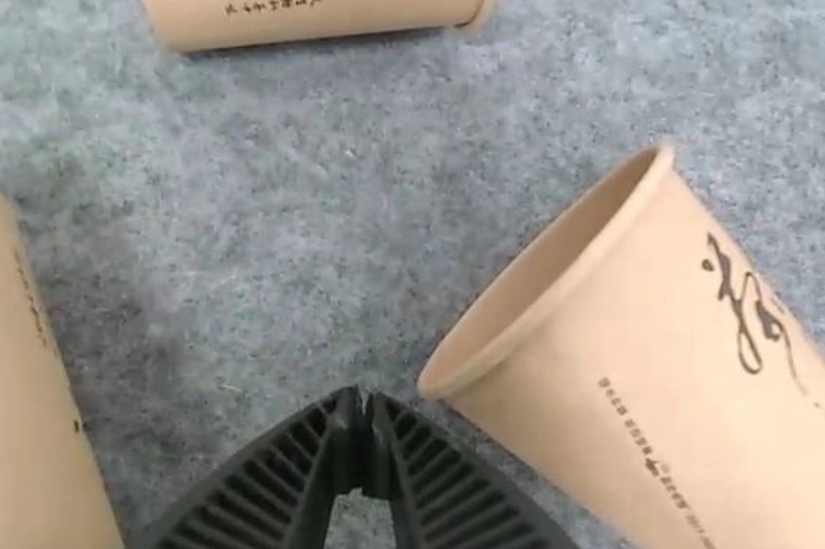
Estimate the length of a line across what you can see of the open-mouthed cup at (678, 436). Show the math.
True size ≈ 5.5 cm
Endpoints: (613, 527), (777, 299)
Apparent size = √((777 − 613)² + (527 − 299)²) = 281 px
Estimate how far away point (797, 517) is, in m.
0.118
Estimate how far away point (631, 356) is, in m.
0.114
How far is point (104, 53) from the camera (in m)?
0.185
